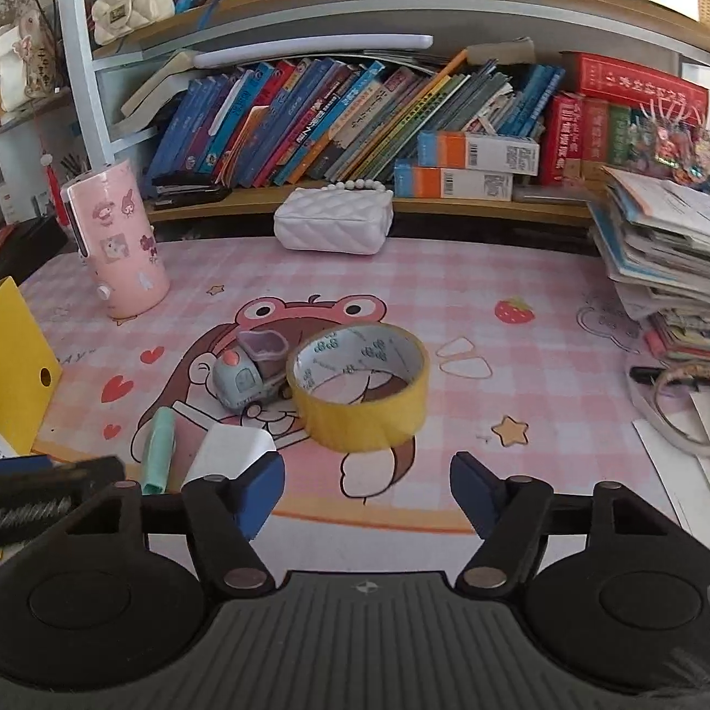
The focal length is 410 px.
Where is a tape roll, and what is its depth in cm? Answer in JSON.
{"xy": [380, 351], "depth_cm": 29.3}
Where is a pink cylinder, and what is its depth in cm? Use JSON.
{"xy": [113, 230], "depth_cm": 33.1}
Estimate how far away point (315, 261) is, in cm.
44.2
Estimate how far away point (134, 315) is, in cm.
39.1
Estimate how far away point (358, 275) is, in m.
0.413
